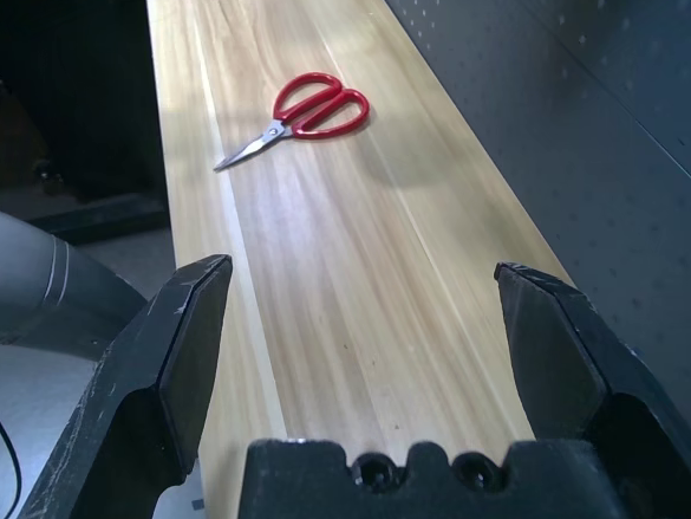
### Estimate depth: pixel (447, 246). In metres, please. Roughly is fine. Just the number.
0.38

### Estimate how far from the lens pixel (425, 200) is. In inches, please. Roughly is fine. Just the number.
16

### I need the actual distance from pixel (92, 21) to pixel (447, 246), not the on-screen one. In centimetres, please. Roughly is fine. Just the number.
62

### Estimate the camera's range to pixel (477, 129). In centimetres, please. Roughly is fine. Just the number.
45

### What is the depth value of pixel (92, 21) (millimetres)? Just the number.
651

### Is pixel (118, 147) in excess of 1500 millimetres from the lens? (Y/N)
N

